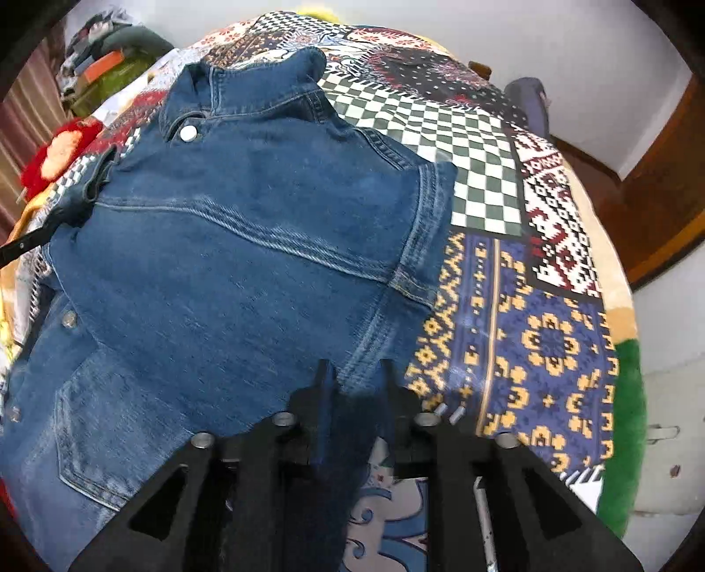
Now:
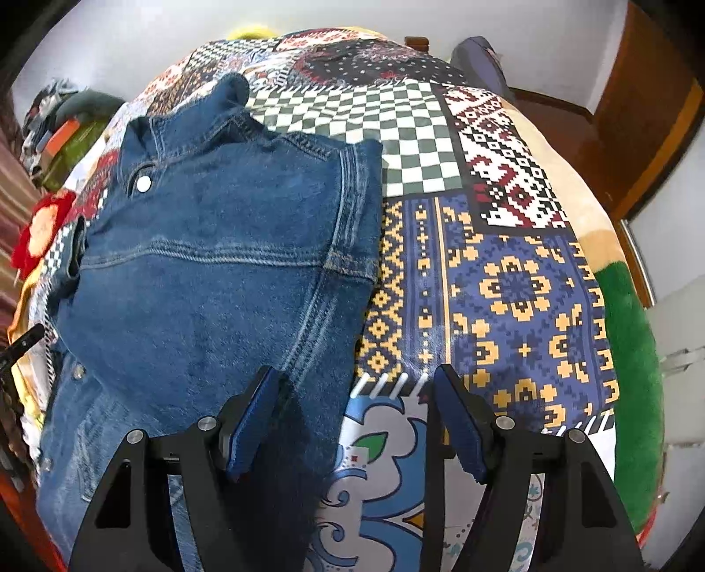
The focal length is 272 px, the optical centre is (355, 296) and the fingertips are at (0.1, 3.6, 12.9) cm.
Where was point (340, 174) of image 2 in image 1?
[417, 191]
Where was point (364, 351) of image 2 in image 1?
[406, 375]
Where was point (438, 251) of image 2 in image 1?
[492, 293]
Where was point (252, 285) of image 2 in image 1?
[311, 287]
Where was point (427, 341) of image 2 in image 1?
[469, 377]
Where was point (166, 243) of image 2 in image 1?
[211, 207]
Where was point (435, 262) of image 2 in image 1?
[487, 303]
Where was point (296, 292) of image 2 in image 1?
[357, 306]
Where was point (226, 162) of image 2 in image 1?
[290, 138]
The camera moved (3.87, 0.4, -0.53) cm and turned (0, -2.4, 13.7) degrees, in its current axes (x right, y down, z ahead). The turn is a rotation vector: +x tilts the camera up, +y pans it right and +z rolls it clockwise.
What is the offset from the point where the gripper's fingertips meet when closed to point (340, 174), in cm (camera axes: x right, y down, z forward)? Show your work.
Match in image 1: (417, 191)
Lens distortion: small
Without the rotation = (417, 191) rotated by (0, 2.4, -13.7) degrees = (402, 177)
Disparity in x = 402 - 340 = 62 px
Pixels from centre = 402 - 355 = 47 px
Depth = (focal length * move right - pixels from centre * move ahead) / disparity = (272 * 3.87 - 47 * (-0.53)) / 62 = (1052.64 - (-24.91)) / 62 = 1077.55 / 62 = 17.4 cm
Right of the camera: about -1.0 cm
Down from the camera: about -8.4 cm
Offset = (right, down, depth) - fingertips = (-1.0, -8.4, 17.4) - (0.1, 3.6, 12.9) = (-1.1, -12.0, 4.5) cm
Between the fingers? no
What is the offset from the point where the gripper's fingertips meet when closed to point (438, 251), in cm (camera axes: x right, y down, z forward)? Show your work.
Match in image 1: (492, 293)
Lens distortion: too large to triangulate
Depth: about 15.4 cm
Right of the camera: about 4.9 cm
Down from the camera: about -2.6 cm
Offset = (right, down, depth) - fingertips = (4.9, -2.6, 15.4) - (0.1, 3.6, 12.9) = (4.8, -6.2, 2.5) cm
Between the fingers? no
